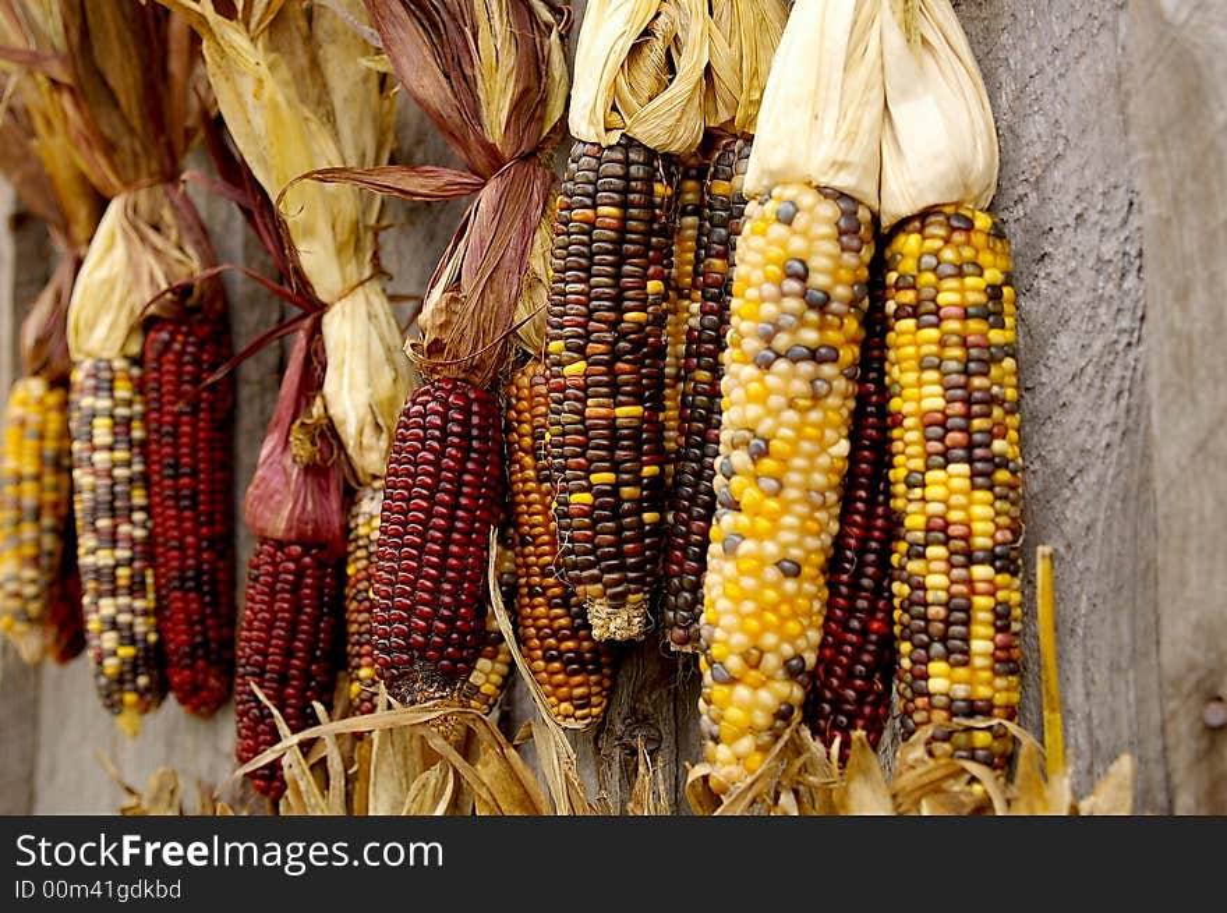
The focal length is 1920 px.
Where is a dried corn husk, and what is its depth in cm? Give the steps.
Location: (299, 457)
Endpoints: (293, 541), (313, 315)
Size in pixels = √((313 − 293)² + (541 − 315)²) = 227 px
Real size ≈ 9.0 cm
Distance from the camera = focal length × real size / size in pixels = 1920 × 9.0 / 227 = 76.1 cm
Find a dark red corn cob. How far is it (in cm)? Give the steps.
Location: (703, 395)
Endpoints: (674, 646), (728, 140)
Size in pixels = √((728 − 674)² + (646 − 140)²) = 509 px
Real size ≈ 16.7 cm
Distance from the camera = focal length × real size / size in pixels = 1920 × 16.7 / 509 = 63.0 cm
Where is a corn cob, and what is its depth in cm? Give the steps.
Location: (780, 464)
Endpoints: (725, 791), (813, 188)
Size in pixels = √((813 − 725)² + (791 − 188)²) = 609 px
Real size ≈ 18.7 cm
Distance from the camera = focal length × real size / size in pixels = 1920 × 18.7 / 609 = 59.0 cm
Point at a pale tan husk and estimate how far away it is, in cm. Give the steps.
Location: (126, 273)
Endpoints: (87, 357), (165, 188)
Size in pixels = √((165 − 87)² + (357 − 188)²) = 186 px
Real size ≈ 8.1 cm
Distance from the camera = focal length × real size / size in pixels = 1920 × 8.1 / 186 = 83.6 cm
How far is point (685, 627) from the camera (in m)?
0.63
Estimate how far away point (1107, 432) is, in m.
0.59
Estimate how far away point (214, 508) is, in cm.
82.7
